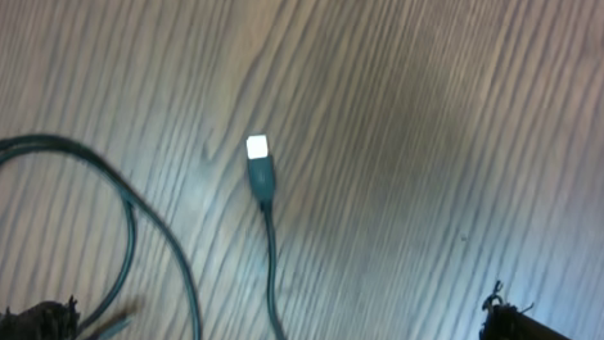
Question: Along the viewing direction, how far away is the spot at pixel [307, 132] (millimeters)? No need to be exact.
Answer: 272 millimeters

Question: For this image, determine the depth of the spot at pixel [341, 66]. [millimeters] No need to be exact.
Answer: 272 millimeters

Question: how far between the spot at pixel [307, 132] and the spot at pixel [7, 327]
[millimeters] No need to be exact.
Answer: 215 millimeters

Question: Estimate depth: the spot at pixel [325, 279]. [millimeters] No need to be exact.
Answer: 276 millimeters

